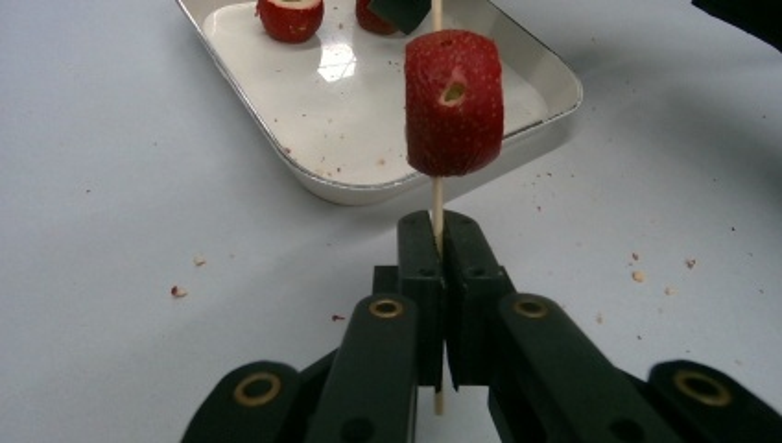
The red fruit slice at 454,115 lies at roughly 3.0 inches from the camera.
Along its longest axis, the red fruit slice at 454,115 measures 1.1 inches.
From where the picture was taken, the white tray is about 6.8 inches away.
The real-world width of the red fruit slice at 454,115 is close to 0.7 inches.
